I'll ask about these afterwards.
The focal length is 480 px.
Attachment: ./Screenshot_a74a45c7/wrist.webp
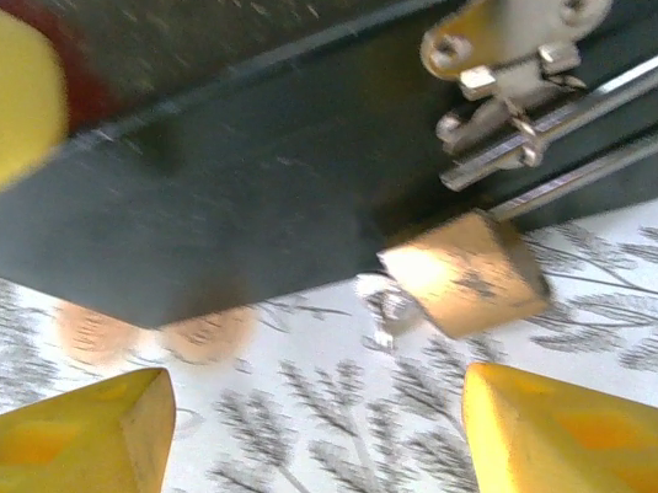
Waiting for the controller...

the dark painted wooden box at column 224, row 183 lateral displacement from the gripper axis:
0.7 inches to the left
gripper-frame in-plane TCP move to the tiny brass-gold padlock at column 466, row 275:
1.3 inches to the right / 0.6 inches up
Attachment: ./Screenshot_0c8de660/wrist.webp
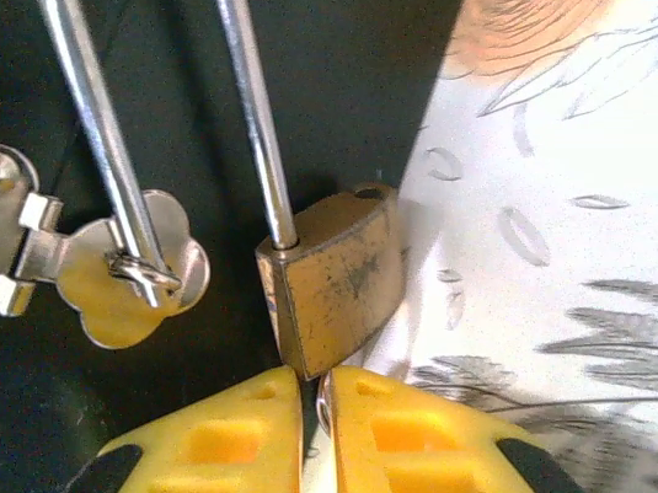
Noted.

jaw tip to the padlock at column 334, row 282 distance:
1.0 inches
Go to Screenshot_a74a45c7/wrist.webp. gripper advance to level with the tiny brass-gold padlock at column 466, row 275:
0.7 inches
